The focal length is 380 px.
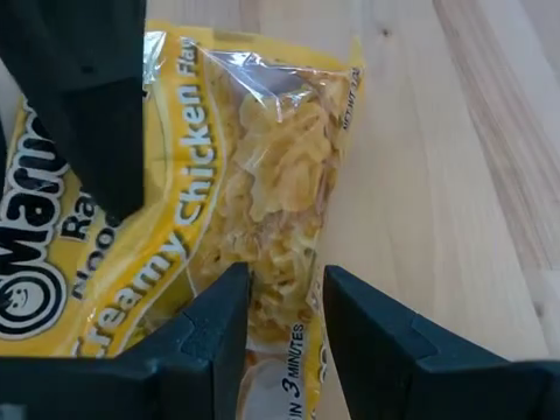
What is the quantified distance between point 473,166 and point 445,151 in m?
0.01

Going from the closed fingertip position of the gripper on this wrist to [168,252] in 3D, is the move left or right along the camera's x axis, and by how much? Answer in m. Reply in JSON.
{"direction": "left", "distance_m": 0.031}

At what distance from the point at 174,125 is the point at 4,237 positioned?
0.184 ft

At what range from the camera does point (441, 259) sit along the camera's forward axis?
12.7cm

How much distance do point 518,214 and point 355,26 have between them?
0.315 feet

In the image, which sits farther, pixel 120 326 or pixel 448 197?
pixel 448 197

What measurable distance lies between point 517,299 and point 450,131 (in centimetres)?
6.1

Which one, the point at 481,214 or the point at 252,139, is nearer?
the point at 252,139

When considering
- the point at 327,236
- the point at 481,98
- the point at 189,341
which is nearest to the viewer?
the point at 189,341

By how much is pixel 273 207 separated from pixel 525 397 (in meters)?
0.07

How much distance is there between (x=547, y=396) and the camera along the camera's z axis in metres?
0.04

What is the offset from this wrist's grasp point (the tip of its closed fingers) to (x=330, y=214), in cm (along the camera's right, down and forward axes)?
(1.6, -1.9, 2.1)

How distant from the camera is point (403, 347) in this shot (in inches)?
2.50

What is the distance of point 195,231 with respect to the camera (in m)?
0.10

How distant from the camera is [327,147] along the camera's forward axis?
0.11m

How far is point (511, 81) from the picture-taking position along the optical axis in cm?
15.3

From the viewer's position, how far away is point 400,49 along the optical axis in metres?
0.16

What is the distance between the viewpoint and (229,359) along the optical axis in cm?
7.1

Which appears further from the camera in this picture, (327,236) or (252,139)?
(327,236)

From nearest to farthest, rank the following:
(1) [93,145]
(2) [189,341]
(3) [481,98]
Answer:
(2) [189,341] → (1) [93,145] → (3) [481,98]

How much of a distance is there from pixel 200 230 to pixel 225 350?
0.137ft

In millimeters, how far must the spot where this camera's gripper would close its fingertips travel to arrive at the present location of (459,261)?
59

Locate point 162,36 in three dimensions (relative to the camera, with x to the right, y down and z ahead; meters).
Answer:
(-0.037, -0.055, 0.118)

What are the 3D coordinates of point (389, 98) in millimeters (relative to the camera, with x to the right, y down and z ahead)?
(41, -42, 148)

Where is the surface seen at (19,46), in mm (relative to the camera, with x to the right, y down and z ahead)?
(-54, -34, 73)

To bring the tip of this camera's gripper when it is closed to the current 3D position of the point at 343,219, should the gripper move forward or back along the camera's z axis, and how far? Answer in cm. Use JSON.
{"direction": "forward", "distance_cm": 2.0}

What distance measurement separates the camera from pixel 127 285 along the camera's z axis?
0.312 ft
